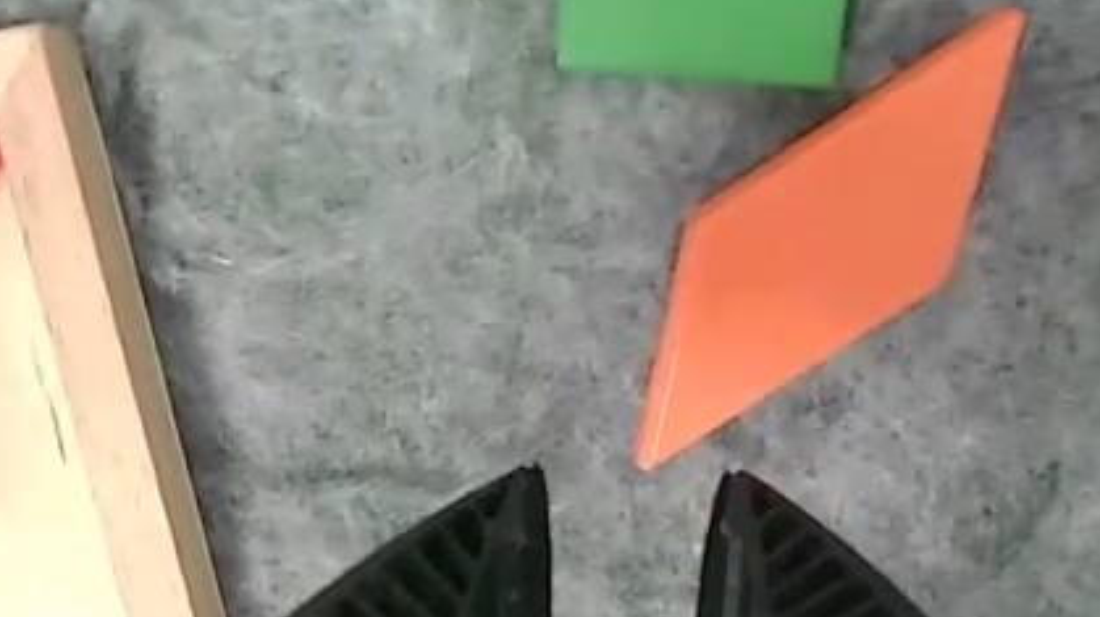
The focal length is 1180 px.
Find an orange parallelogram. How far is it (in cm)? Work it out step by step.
Pixel: (841, 232)
Opposite edges: (777, 157), (884, 319)
Size in the image = √((884 − 777)² + (319 − 157)²) = 194 px
Actual size ≈ 2.6 cm
Depth = focal length × actual size / size in the image = 1180 × 2.6 / 194 = 15.8 cm
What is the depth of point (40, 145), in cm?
15.3
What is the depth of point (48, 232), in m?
0.156
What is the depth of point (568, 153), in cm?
15.9
